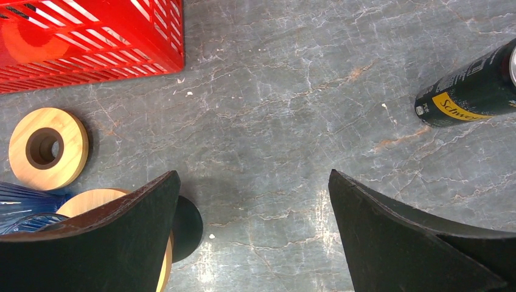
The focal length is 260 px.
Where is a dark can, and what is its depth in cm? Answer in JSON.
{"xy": [468, 91], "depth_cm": 23.4}
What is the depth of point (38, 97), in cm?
41.2
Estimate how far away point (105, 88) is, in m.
0.40
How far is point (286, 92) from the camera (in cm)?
36.1
